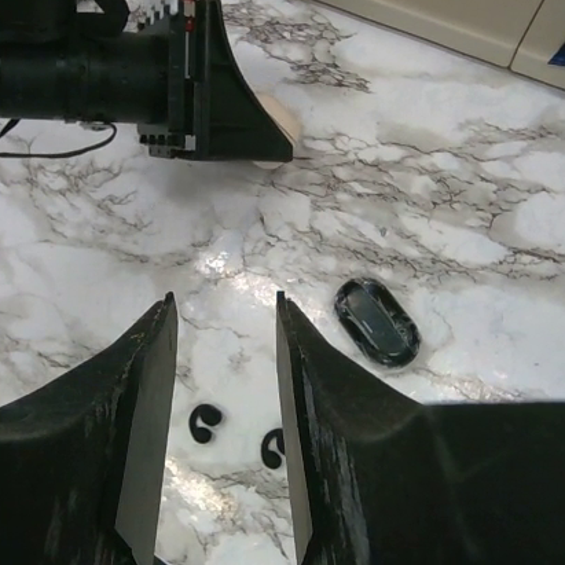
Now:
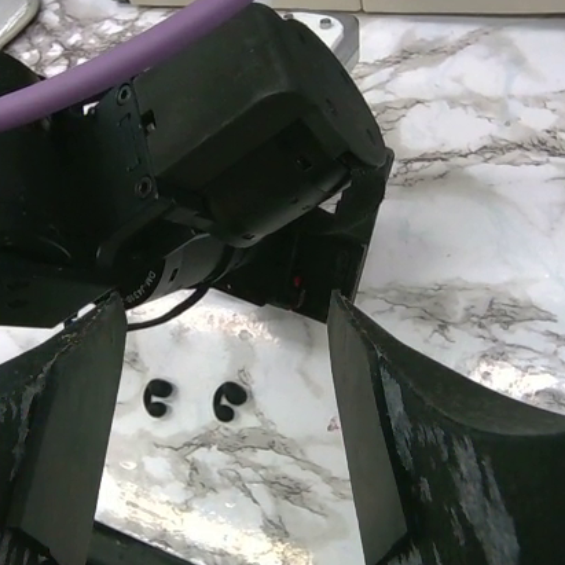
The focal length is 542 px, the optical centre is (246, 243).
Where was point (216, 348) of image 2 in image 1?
[273, 386]
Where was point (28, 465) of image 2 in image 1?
on the gripper
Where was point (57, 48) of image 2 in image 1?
hidden
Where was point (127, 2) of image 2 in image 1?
out of view
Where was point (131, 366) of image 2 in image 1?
[181, 381]
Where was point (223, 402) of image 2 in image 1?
[272, 447]
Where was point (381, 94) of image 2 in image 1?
[507, 168]
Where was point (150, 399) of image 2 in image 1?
[196, 422]
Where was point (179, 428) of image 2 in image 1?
[220, 458]
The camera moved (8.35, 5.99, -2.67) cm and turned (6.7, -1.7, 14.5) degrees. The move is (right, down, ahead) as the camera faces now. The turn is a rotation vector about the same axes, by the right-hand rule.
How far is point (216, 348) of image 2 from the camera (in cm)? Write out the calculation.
In image 1: (273, 386)
Lens distortion: small
Corrected for the turn = (273, 386) rotated by (-6.7, 1.7, -14.5) degrees = (335, 442)
Disparity in x = 335 - 216 = 119 px
Pixels from centre = 335 - 246 = 89 px
Depth = (focal length * move right - pixels from centre * move ahead) / disparity = (542 * 8.35 - 89 * (-2.67)) / 119 = (4525.7 - (-237.63)) / 119 = 4763.33 / 119 = 40.0 cm
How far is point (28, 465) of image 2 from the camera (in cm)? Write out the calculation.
In image 1: it moves with the camera, so can't triangulate
Estimated depth ~ 8.4 cm
